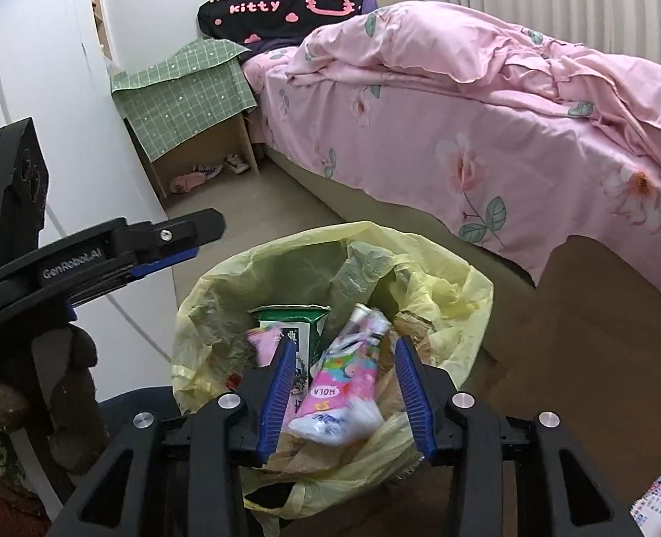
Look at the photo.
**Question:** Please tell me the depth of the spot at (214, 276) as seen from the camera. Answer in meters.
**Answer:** 0.256 m

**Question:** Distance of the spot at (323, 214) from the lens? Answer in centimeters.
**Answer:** 115.9 cm

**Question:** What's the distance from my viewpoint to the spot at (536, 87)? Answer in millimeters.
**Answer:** 310 mm

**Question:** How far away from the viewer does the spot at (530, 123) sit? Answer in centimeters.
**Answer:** 29.6 cm

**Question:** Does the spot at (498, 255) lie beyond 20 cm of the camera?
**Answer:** yes

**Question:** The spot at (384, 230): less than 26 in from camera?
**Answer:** yes

